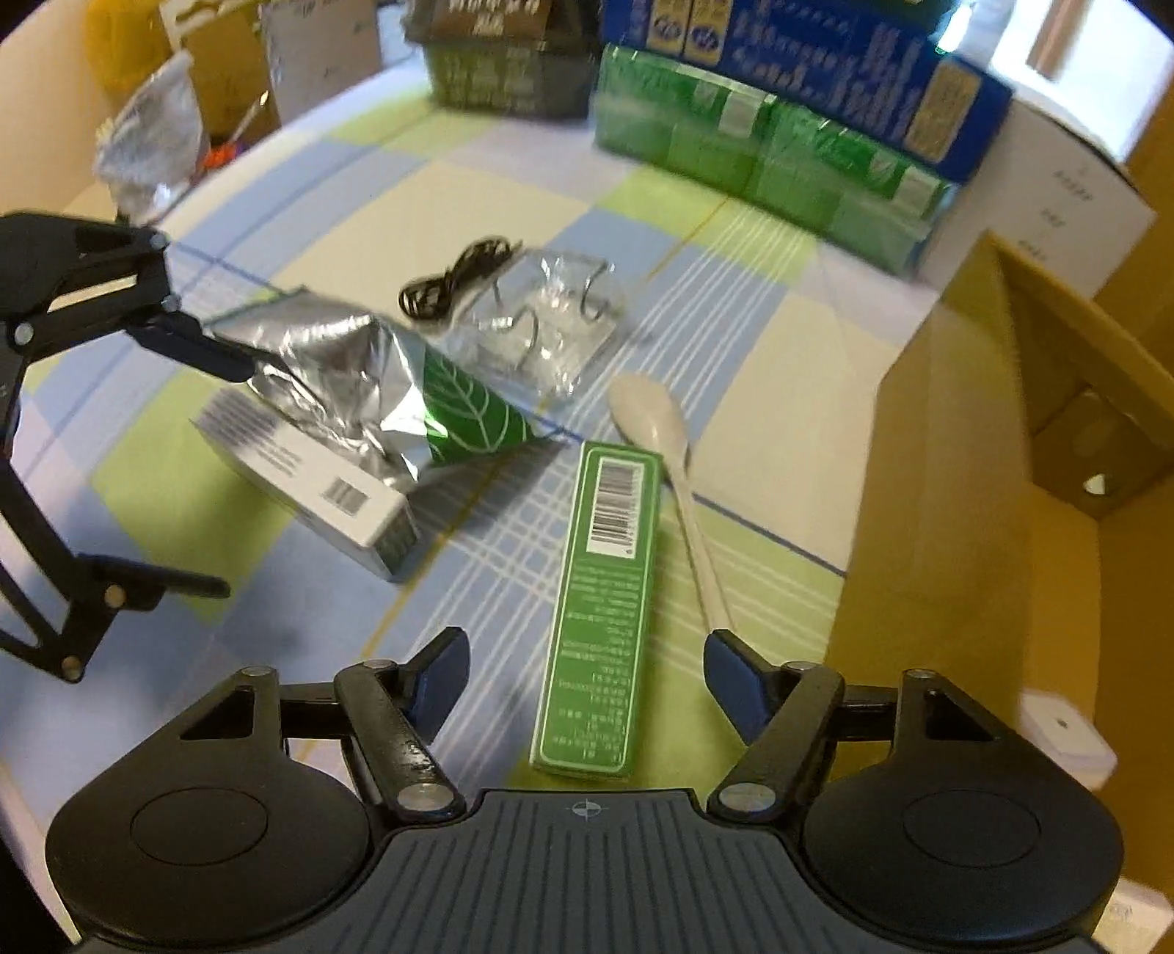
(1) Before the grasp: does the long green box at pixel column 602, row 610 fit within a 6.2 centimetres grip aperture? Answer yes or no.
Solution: yes
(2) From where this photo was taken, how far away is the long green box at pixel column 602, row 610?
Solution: Somewhere near 16.9 centimetres.
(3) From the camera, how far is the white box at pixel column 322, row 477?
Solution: The white box at pixel column 322, row 477 sits about 20.1 centimetres away.
